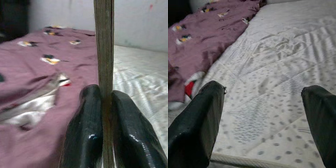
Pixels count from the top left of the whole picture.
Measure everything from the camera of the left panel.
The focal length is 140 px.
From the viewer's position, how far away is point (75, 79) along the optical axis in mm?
352

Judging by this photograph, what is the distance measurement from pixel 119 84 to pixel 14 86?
37.8 centimetres

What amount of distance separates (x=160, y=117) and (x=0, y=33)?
1.195 m

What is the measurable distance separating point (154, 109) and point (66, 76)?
283 millimetres

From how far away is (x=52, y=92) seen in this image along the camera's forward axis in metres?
0.316

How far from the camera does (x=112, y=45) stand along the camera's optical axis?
0.275ft

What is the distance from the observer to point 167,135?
317mm

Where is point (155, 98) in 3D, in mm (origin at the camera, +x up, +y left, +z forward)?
(-52, -249, 477)

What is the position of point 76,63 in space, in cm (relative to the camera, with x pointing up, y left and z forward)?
(9.1, 3.2, 64.3)

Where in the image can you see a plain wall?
(164,24)

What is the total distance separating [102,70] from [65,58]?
0.638 m

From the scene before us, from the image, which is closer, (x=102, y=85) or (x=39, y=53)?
(x=102, y=85)

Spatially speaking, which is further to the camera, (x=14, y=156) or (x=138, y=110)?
(x=14, y=156)

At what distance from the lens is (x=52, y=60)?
0.658 metres

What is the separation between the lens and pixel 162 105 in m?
0.441

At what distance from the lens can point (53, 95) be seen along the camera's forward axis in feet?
0.999

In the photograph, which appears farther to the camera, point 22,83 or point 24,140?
point 22,83

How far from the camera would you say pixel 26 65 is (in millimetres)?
576
